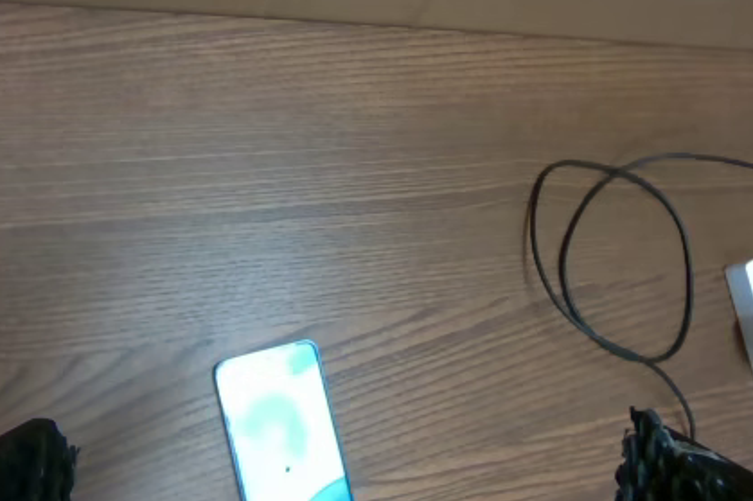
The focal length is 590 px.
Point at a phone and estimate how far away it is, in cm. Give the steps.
Pixel: (268, 383)
Endpoints: (235, 472), (338, 448)
Apparent size = sqrt((338 - 235)^2 + (472 - 448)^2) = 106 px
True size ≈ 7.4 cm
Distance from the camera = focal length * true size / apparent size = 590 * 7.4 / 106 = 41.2 cm
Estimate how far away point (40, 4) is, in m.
0.423
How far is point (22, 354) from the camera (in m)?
0.371
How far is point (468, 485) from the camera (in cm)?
46.2
